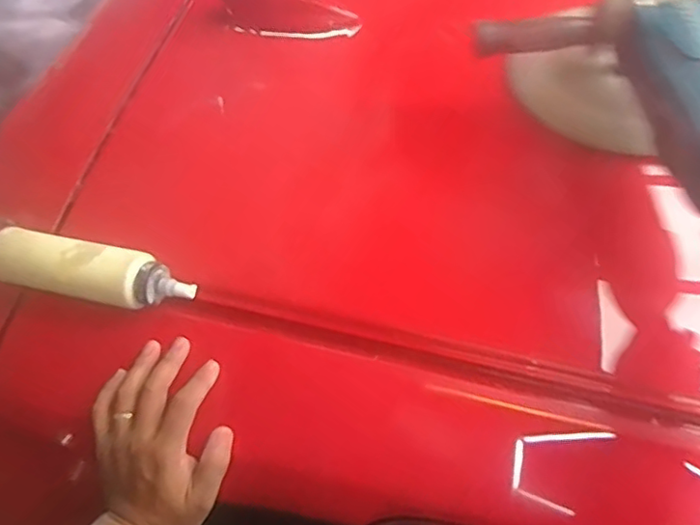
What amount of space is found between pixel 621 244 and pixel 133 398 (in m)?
0.51

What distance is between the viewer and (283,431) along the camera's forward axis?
1.722 feet

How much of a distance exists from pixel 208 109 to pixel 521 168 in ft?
1.20

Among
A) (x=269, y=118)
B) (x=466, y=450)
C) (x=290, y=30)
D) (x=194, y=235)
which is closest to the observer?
(x=466, y=450)

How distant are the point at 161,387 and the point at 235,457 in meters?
0.09

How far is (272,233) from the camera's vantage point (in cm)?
60.8

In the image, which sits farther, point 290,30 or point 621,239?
point 290,30

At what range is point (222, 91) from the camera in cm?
71.2

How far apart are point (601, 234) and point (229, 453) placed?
0.43 metres

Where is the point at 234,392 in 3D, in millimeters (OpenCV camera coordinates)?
(-103, 115, 533)

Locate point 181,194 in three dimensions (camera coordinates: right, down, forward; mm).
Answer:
(-179, -72, 641)

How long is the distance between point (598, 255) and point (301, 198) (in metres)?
0.32

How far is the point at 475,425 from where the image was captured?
50.9 centimetres

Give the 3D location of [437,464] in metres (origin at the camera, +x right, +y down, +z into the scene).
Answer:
(0.076, 0.174, 0.507)

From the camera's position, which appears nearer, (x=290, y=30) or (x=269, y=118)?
(x=269, y=118)

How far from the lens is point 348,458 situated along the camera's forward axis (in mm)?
519

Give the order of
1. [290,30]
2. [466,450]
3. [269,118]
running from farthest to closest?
[290,30] → [269,118] → [466,450]

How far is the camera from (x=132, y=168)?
672mm

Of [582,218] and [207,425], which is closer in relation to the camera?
[207,425]

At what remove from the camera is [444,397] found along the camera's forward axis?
52.0 cm

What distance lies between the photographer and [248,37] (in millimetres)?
755

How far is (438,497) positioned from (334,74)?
0.48m

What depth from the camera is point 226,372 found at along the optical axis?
54.3cm
